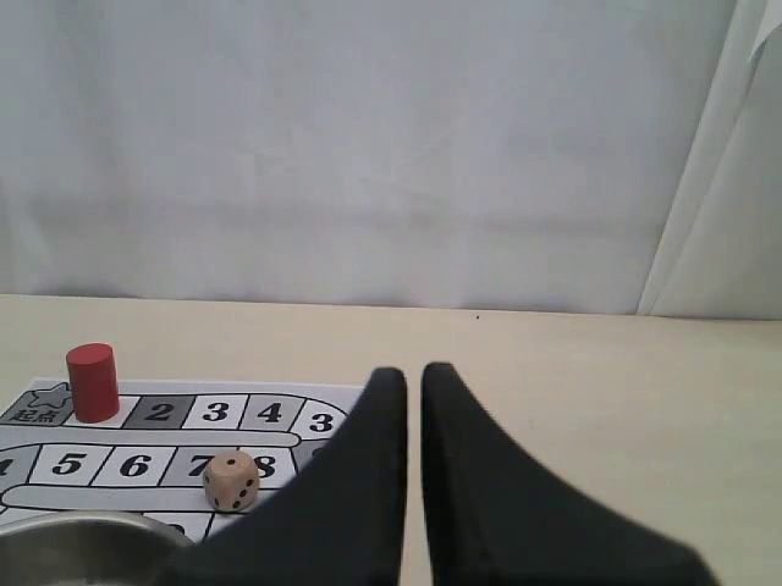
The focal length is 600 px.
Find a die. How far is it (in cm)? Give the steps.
Location: (229, 481)
Opposite edges: (203, 481), (259, 481)
Size in pixels = 259 - 203 = 56 px
True size ≈ 3.7 cm
Distance = focal length · true size / size in pixels = 600 · 3.7 / 56 = 39.6 cm
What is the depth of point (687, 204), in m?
0.689
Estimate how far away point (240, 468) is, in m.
0.407
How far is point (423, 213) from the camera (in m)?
0.693
